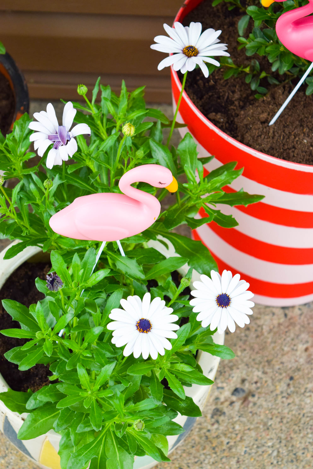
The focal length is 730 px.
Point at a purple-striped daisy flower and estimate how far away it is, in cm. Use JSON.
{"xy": [56, 134], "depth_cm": 60.6}
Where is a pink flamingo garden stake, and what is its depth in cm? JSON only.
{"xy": [115, 209], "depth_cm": 56.6}
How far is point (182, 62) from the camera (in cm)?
63.9
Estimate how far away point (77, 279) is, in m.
0.606
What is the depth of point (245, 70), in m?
0.760
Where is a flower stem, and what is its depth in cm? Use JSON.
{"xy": [176, 109], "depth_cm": 67.5}
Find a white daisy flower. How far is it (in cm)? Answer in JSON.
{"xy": [189, 47], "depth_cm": 64.7}
